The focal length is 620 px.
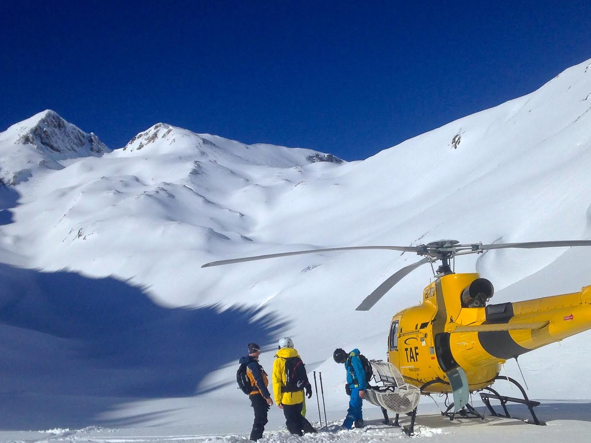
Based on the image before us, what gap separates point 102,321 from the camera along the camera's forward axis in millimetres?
53892

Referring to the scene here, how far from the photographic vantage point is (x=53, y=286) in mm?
65188

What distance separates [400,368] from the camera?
9.24 m

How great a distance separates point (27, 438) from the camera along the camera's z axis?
9.58 m

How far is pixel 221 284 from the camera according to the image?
5451 centimetres

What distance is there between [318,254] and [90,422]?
37570mm

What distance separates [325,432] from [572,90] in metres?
60.2

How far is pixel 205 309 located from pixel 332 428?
4129cm

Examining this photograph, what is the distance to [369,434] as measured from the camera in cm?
853

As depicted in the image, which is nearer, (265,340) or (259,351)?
(259,351)

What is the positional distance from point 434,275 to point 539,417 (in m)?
2.62

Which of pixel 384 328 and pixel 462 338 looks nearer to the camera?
pixel 462 338

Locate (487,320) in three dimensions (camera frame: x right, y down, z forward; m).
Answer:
(2.42, 1.24, 7.71)

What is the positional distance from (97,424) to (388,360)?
32.3 feet

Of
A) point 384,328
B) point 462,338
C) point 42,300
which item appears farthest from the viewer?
point 42,300

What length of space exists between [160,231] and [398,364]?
67.6 meters

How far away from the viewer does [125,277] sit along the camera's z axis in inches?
2596

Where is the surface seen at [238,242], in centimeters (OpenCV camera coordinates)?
(-636, 241, 7108)

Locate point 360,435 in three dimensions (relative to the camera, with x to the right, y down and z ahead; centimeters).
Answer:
(89, 293, 849)

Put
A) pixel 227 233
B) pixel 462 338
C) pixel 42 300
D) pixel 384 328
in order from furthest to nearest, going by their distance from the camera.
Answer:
pixel 227 233 > pixel 42 300 > pixel 384 328 > pixel 462 338

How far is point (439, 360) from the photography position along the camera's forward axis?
326 inches

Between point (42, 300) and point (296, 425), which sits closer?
point (296, 425)

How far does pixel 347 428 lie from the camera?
30.5ft
